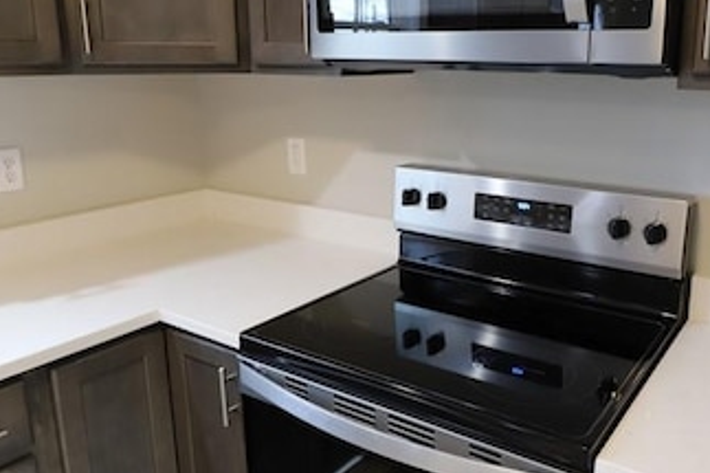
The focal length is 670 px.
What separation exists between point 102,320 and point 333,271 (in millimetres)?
556

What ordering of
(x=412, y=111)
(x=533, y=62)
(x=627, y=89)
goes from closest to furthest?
(x=533, y=62) < (x=627, y=89) < (x=412, y=111)

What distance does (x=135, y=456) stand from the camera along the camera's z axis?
63.8 inches

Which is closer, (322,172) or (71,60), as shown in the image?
(71,60)

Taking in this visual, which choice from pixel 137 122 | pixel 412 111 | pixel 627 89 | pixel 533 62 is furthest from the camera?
pixel 137 122

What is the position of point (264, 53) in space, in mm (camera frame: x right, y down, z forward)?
(-207, -435, 1622)

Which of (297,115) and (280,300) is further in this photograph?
(297,115)

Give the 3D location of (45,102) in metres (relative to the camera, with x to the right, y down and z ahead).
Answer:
(-0.83, -0.37, 1.95)

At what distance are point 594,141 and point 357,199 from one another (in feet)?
2.41

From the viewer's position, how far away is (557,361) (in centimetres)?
126

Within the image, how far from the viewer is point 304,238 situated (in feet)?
6.87

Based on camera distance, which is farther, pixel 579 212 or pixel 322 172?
pixel 322 172

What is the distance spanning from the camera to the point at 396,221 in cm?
179

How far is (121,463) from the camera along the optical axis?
160 cm

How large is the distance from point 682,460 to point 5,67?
58.1 inches

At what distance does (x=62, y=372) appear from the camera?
145 centimetres

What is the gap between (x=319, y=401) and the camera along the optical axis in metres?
1.29

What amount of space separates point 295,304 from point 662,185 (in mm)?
861

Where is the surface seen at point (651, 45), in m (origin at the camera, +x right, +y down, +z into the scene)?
(0.47, -0.31, 1.01)

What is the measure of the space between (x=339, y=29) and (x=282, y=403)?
0.76 m

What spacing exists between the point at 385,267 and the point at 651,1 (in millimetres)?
1008

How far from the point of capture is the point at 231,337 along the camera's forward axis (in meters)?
1.44

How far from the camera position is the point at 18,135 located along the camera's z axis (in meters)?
1.91
